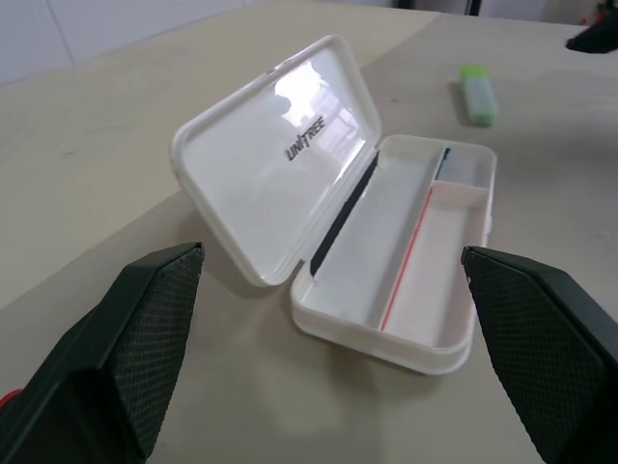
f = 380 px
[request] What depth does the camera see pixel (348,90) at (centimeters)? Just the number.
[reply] 24.7
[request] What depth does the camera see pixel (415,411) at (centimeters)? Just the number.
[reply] 13.7
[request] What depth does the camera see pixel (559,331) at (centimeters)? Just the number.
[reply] 6.4
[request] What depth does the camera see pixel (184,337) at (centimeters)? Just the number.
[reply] 8.5
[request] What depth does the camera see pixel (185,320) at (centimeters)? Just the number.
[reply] 8.6
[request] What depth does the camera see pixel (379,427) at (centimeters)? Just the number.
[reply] 13.4
